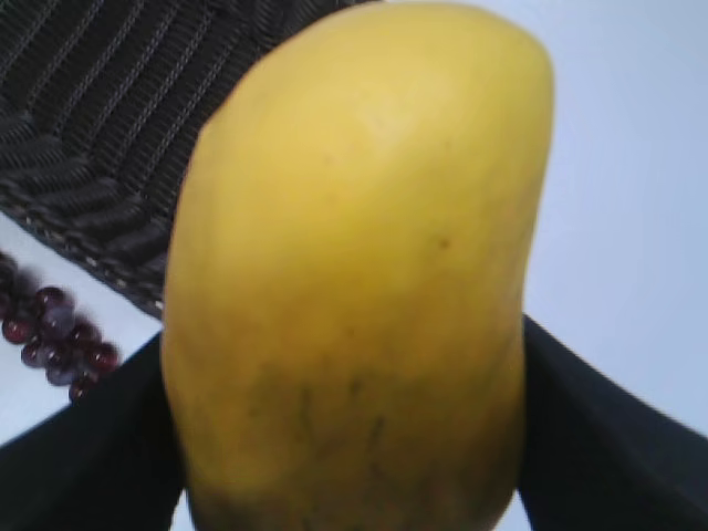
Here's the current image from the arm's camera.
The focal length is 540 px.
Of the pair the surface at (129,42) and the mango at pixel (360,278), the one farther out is the surface at (129,42).
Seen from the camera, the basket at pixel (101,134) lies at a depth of 35.1 cm.
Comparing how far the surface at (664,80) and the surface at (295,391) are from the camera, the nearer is the surface at (295,391).
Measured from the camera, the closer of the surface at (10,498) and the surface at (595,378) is the surface at (10,498).
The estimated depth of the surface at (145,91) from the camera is 35.2 cm.
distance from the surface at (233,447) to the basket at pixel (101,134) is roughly 32.5 cm
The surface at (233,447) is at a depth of 7.9 cm.
